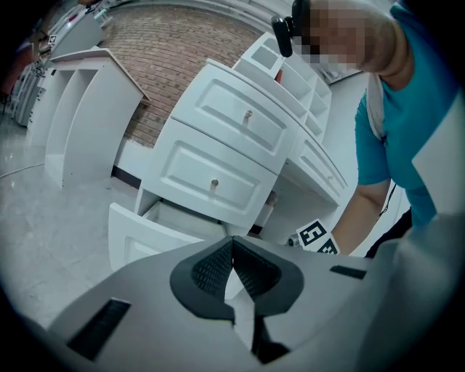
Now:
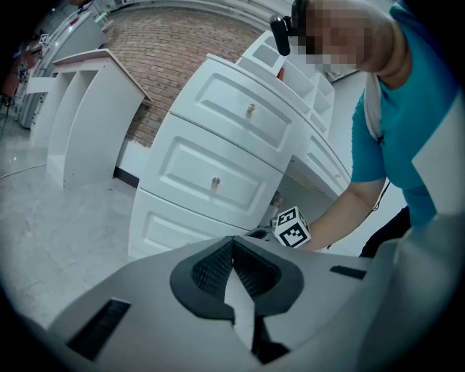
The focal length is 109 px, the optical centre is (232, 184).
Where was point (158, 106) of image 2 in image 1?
[156, 105]
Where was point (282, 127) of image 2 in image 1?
[278, 132]
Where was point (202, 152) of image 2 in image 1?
[202, 155]
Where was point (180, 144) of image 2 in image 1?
[181, 148]
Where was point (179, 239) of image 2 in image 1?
[179, 237]
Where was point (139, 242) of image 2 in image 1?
[141, 240]
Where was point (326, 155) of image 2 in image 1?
[319, 157]
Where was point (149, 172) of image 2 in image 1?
[151, 174]
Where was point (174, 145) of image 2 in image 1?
[175, 149]
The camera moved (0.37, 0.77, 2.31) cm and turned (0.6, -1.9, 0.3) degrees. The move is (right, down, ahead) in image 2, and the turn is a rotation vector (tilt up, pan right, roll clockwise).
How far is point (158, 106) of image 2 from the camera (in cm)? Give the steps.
Same point in image 1: (156, 105)
Lens distortion: too large to triangulate
Depth ≈ 71.5 cm
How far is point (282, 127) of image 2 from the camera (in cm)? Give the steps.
Same point in image 1: (278, 132)
Lens distortion: too large to triangulate
Depth ≈ 30.4 cm
